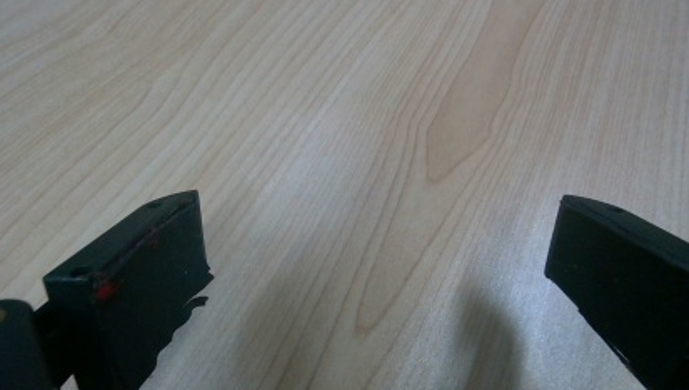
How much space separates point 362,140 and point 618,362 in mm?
106

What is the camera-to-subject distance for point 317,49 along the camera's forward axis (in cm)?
17.2

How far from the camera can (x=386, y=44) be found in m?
0.172

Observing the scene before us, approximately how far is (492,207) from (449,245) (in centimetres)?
2.2

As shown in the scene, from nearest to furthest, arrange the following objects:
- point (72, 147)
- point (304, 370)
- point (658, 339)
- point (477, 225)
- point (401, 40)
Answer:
point (658, 339) < point (304, 370) < point (477, 225) < point (72, 147) < point (401, 40)

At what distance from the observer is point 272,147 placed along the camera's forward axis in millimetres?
143

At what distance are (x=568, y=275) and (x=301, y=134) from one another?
0.103m

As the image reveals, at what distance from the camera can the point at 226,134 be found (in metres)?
0.147

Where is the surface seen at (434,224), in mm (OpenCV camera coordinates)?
(31, 10, 124)

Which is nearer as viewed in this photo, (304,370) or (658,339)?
(658,339)

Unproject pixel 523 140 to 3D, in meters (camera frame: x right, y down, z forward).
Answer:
(0.070, -0.021, 0.141)

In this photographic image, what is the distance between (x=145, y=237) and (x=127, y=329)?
0.015 m

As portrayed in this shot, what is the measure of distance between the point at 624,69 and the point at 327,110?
13.3 cm

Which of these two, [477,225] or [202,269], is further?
[477,225]

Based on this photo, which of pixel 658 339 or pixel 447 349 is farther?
pixel 447 349

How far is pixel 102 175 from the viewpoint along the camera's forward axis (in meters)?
0.138

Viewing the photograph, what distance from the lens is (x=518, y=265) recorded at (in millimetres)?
116

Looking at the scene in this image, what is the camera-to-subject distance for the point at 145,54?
17.4 cm

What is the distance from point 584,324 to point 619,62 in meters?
0.124

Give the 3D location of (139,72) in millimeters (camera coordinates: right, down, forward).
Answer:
(-96, -57, 167)

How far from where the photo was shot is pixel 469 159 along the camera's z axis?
137 millimetres

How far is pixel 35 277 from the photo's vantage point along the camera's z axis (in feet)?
0.387

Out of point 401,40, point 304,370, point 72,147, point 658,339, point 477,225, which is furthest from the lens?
point 401,40
